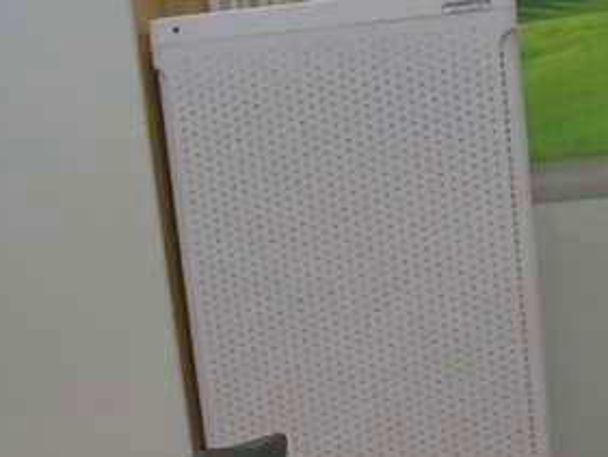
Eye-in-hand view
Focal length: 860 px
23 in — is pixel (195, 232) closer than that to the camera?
No
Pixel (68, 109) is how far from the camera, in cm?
Around 135 cm
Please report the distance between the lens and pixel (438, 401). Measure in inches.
Around 50 in
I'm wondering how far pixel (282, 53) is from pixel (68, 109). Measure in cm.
Around 34 cm
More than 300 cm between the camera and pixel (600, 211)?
No
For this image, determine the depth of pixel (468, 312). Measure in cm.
Around 125 cm
